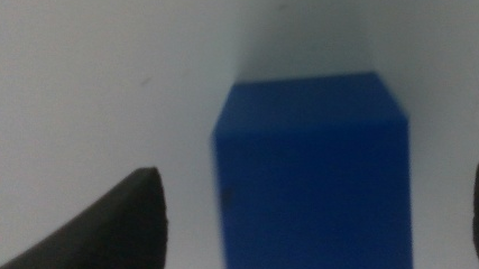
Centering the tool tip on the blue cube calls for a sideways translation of 0.8 centimeters right.
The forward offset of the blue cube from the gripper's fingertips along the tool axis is 2.7 centimeters.
